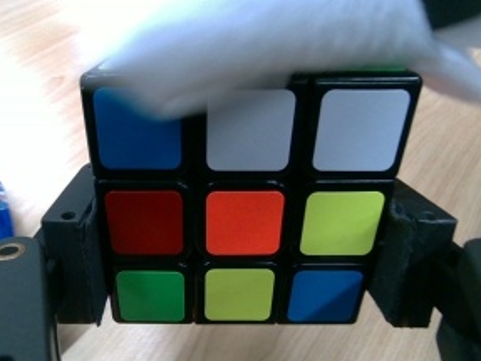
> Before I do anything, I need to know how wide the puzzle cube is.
2.3 inches.
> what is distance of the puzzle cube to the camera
2.9 inches.
